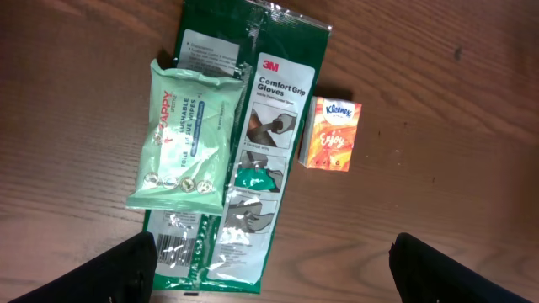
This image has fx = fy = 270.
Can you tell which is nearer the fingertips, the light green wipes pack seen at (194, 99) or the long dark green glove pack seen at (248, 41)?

The light green wipes pack

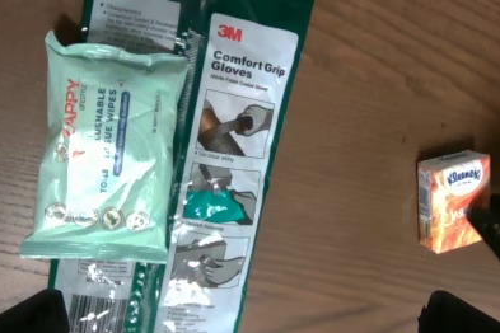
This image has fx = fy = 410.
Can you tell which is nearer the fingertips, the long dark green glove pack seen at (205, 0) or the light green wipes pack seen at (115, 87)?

The light green wipes pack

